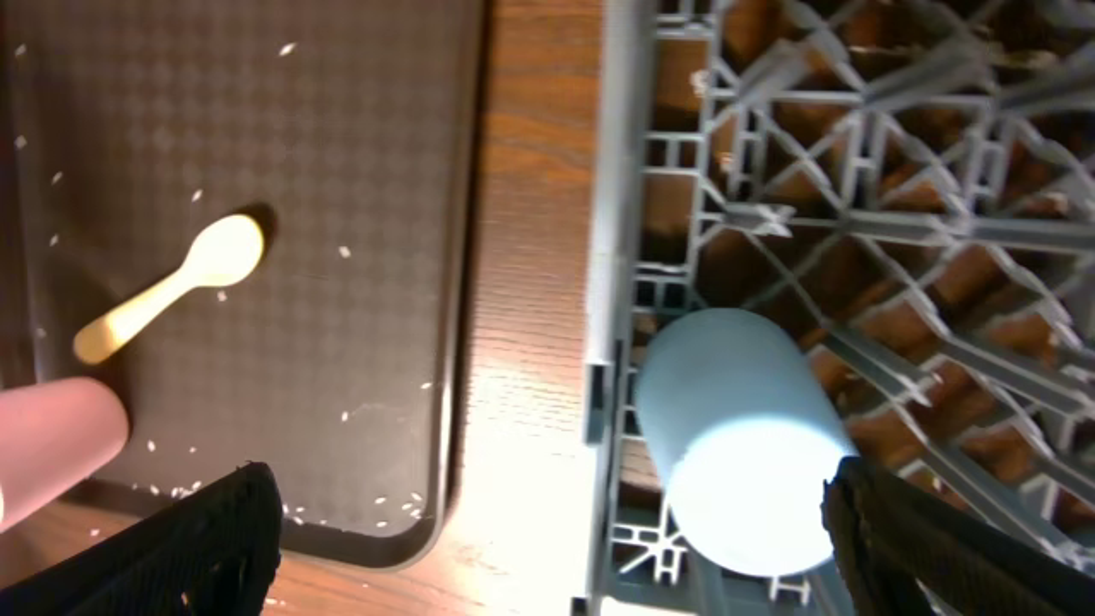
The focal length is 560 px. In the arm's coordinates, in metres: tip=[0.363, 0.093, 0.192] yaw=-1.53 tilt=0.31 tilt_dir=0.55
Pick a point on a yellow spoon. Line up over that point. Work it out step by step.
Yellow spoon: pixel (226, 248)
Spot straight below the gripper: (589, 360)
Error right in the image: about -0.211 m
Error up in the image: about 0.031 m
Image right, in the arm's axes = (cos(yaw), sin(yaw)) = (cos(-1.53), sin(-1.53)) = (0.041, -0.999)
Image up, in the arm's axes = (-sin(yaw), cos(yaw)) = (0.999, 0.041)
Move = error right * image right + error up * image up = -0.211 * (0.041, -0.999) + 0.031 * (0.999, 0.041) = (0.022, 0.212) m
Goal = tip + move = (0.363, 0.093) + (0.022, 0.212) = (0.385, 0.305) m
Length of the move = sqrt(0.022^2 + 0.212^2) = 0.213 m
Lined up before the move (within 0.02 m)? 0.213 >= 0.02, so no
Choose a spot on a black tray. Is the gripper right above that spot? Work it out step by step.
Black tray: pixel (283, 105)
Spot straight below the gripper: (589, 360)
Error right in the image: about -0.175 m
Error up in the image: about 0.107 m
Image right, in the arm's axes = (cos(yaw), sin(yaw)) = (cos(-1.53), sin(-1.53)) = (0.041, -0.999)
Image up, in the arm's axes = (-sin(yaw), cos(yaw)) = (0.999, 0.041)
Move = error right * image right + error up * image up = -0.175 * (0.041, -0.999) + 0.107 * (0.999, 0.041) = (0.100, 0.179) m
Goal = tip + move = (0.363, 0.093) + (0.100, 0.179) = (0.463, 0.272) m
Length of the move = sqrt(0.100^2 + 0.179^2) = 0.205 m
Lined up (within 0.02 m)? 0.205 >= 0.02, so no
